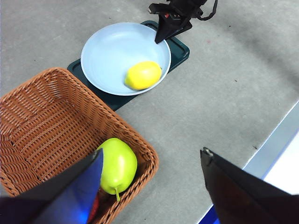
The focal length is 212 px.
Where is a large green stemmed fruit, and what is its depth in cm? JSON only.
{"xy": [117, 163], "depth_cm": 31.5}
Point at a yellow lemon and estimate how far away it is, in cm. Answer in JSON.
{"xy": [143, 75], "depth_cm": 42.7}
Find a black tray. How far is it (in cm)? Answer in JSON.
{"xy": [180, 52], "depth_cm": 53.3}
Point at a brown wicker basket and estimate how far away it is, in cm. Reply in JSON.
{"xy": [42, 126], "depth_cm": 41.7}
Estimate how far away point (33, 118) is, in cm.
42.2
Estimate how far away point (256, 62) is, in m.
0.528
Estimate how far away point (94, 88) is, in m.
0.469
